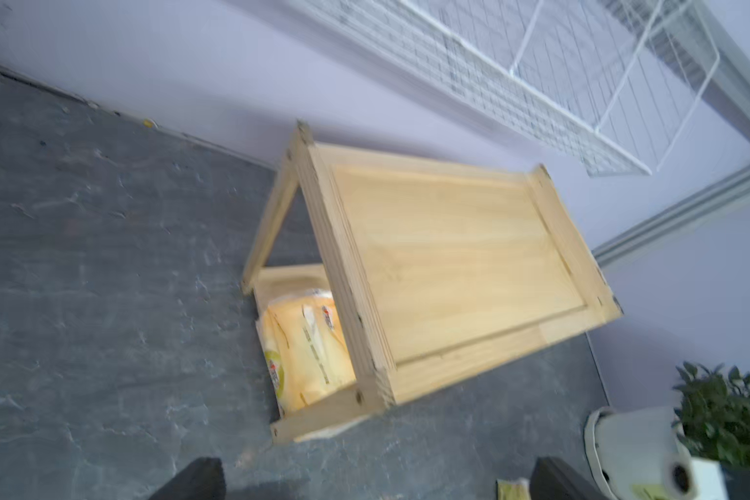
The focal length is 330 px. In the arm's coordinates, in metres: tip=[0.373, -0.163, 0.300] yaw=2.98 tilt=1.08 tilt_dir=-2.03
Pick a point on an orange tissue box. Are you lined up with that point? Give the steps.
Orange tissue box: at (305, 344)
Spot straight below the gripper: (225, 489)
Gap right in the picture ~ 0.045 m
Gap up in the picture ~ 0.123 m
Picture right, in the arm's axes = (cos(yaw), sin(yaw)) = (cos(2.98), sin(2.98)) = (-0.987, 0.161)
Picture up, in the arm's axes = (-sin(yaw), cos(yaw)) = (-0.161, -0.987)
Move = gap right * picture right + gap up * picture up = 0.045 * (-0.987, 0.161) + 0.123 * (-0.161, -0.987) = (-0.064, -0.114) m
Goal = tip + move = (0.373, -0.163) + (-0.064, -0.114) = (0.309, -0.277) m
Distance to move = sqrt((-0.064)**2 + (-0.114)**2) = 0.131 m
Lined up (within 0.02 m)? 0.131 >= 0.02, so no
